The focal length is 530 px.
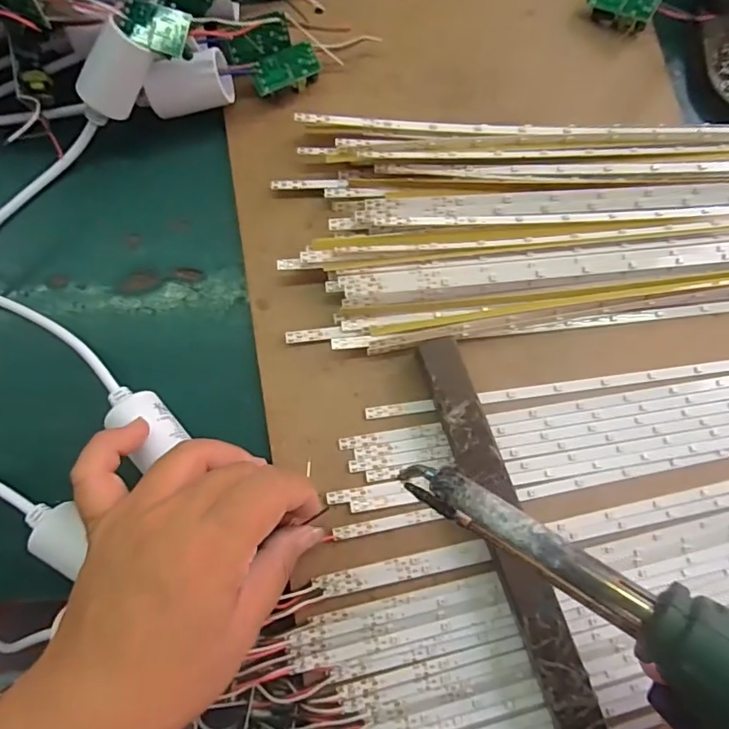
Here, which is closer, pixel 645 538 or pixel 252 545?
pixel 252 545

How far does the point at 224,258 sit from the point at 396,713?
248 mm

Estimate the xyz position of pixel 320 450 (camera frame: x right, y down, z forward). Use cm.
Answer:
(-2.3, 4.4, 26.9)

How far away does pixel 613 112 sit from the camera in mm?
305

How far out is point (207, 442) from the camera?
24.4 cm

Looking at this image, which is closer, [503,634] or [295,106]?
[503,634]

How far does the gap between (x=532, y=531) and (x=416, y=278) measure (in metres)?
0.14

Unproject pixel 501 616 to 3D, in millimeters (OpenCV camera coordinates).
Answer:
(67, 123, 253)

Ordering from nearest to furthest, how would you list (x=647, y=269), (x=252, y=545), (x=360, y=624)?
(x=252, y=545) < (x=360, y=624) < (x=647, y=269)

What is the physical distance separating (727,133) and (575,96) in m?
0.08

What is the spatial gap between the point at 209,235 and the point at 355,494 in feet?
0.55

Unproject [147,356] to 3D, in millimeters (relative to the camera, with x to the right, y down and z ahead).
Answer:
(-116, -4, 281)

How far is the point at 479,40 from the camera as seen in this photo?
32.0cm

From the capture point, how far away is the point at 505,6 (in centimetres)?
32.2

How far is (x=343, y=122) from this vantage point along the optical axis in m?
0.29

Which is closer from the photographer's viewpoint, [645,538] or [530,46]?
[645,538]

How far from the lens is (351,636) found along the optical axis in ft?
0.82

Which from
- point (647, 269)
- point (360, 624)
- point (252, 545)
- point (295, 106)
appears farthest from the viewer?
point (295, 106)

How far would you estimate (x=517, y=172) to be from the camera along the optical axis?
0.957ft

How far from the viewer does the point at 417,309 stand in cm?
28.1

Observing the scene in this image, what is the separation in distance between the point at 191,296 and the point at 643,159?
10.21 inches

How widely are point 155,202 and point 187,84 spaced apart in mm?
65

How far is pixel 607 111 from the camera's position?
1.002ft
